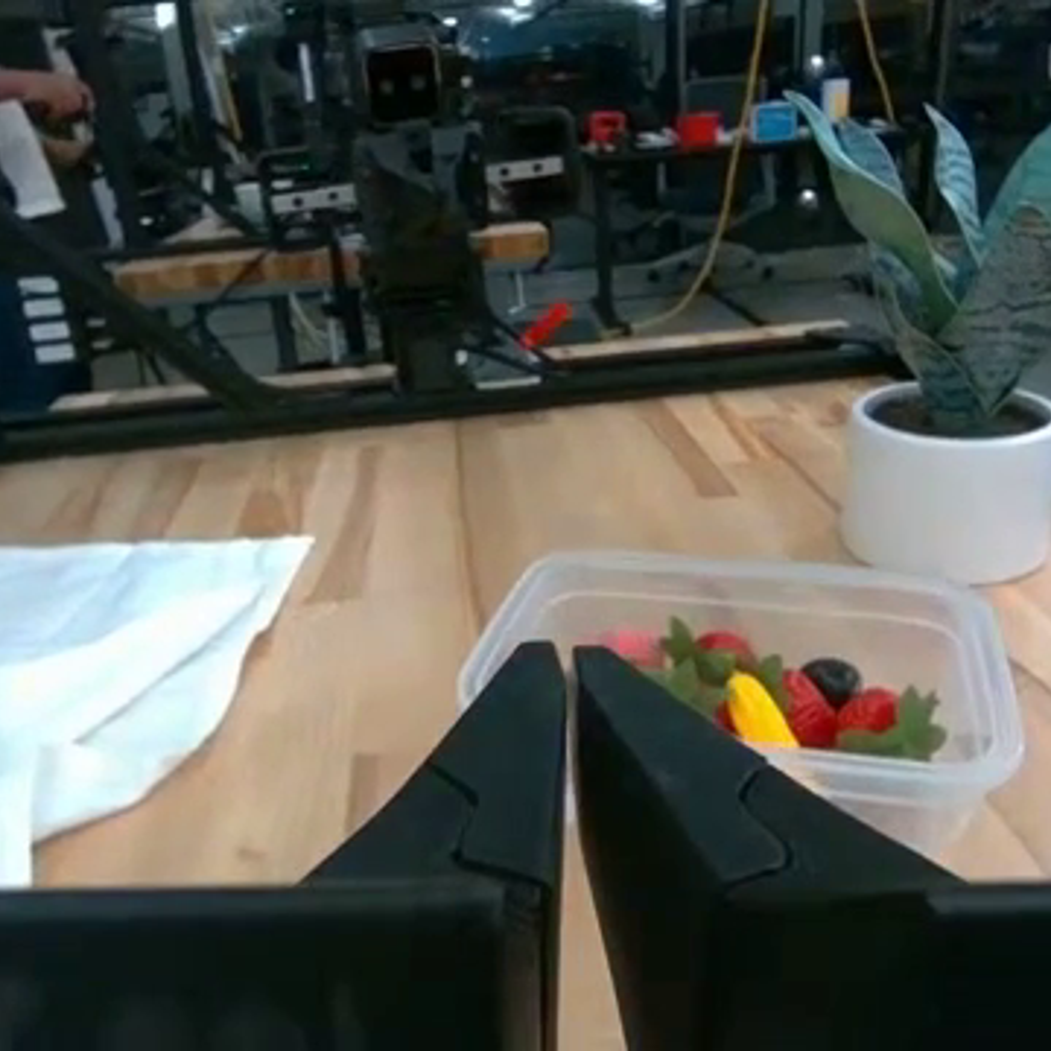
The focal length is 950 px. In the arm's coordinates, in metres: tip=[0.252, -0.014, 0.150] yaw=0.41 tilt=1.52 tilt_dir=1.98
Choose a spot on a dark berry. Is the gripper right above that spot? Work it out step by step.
Dark berry: pixel (836, 675)
Going straight down, the gripper lands: below the picture
Gap right in the picture ≈ 0.108 m
Gap up in the picture ≈ 0.215 m
Picture right, in the arm's axes = (cos(yaw), sin(yaw)) = (cos(0.41), sin(0.41)) = (0.917, 0.399)
Picture up, in the arm's axes = (-sin(yaw), cos(yaw)) = (-0.399, 0.917)
Move = gap right · picture right + gap up · picture up = 0.108 · (0.917, 0.399) + 0.215 · (-0.399, 0.917) = (0.013, 0.240) m
Goal = tip + move = (0.252, -0.014) + (0.013, 0.240) = (0.265, 0.226) m
Distance to move = √(0.013² + 0.240²) = 0.240 m
Lined up (within 0.02 m)? 0.240 ≥ 0.02, so no
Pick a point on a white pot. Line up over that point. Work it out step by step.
White pot: pixel (947, 515)
Going straight down, the gripper lands: below the picture
Gap right in the picture ≈ 0.199 m
Gap up in the picture ≈ 0.329 m
Picture right, in the arm's axes = (cos(yaw), sin(yaw)) = (cos(0.41), sin(0.41)) = (0.917, 0.399)
Picture up, in the arm's axes = (-sin(yaw), cos(yaw)) = (-0.399, 0.917)
Move = gap right · picture right + gap up · picture up = 0.199 · (0.917, 0.399) + 0.329 · (-0.399, 0.917) = (0.051, 0.381) m
Goal = tip + move = (0.252, -0.014) + (0.051, 0.381) = (0.303, 0.367) m
Distance to move = √(0.051² + 0.381²) = 0.384 m
Lined up before moving (within 0.02 m)? 0.384 ≥ 0.02, so no
